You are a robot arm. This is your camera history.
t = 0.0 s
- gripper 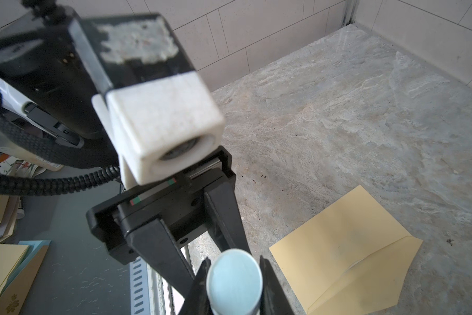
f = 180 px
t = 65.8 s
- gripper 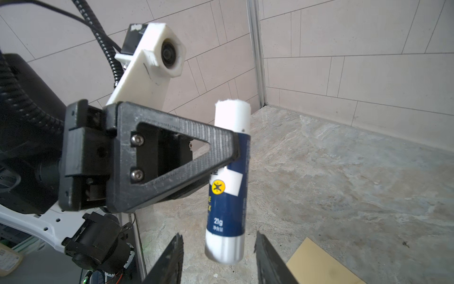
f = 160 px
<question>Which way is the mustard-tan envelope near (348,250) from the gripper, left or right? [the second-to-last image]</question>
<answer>right</answer>
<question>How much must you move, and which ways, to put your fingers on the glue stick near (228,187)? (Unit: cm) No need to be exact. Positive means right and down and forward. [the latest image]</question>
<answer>[1, -3, 1]</answer>
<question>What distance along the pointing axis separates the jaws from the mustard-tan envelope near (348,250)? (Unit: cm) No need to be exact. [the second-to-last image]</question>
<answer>16</answer>
